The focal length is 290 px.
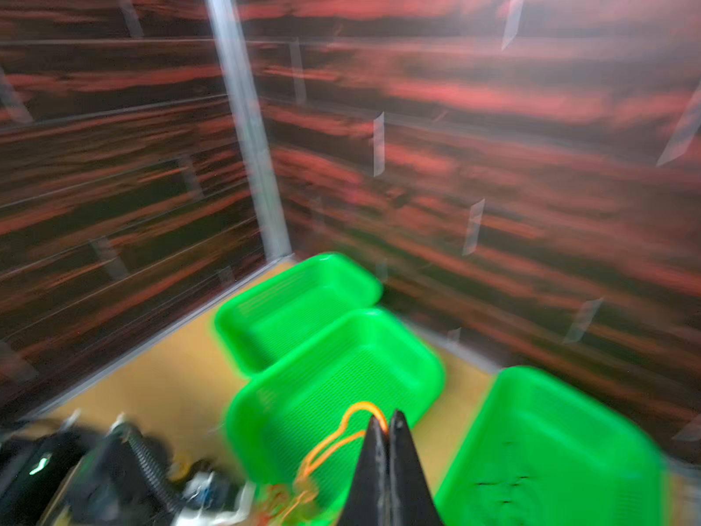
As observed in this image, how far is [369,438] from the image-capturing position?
3.26 inches

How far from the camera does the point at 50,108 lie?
61.1 cm

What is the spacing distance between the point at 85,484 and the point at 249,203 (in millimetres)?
774

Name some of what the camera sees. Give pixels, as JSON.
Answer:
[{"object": "orange cable", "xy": [361, 404]}]

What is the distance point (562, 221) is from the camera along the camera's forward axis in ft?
1.45

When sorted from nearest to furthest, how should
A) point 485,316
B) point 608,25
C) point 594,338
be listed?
point 608,25
point 594,338
point 485,316

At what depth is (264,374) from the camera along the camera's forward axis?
23.78 inches

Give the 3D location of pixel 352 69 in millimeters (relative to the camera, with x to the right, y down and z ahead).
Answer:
(7, -358, 581)

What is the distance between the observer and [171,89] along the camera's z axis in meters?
0.74

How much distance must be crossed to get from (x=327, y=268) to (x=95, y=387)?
1.975ft

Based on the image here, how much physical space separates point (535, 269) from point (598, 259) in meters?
0.10

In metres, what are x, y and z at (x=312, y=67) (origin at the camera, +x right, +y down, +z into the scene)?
(-0.080, -0.398, 0.651)

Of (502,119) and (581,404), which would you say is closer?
(502,119)

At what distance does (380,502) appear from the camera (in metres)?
0.06

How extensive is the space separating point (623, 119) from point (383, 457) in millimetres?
484

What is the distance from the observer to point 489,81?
426 millimetres

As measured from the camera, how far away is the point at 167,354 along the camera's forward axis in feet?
2.64

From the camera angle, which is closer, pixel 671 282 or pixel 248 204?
pixel 671 282
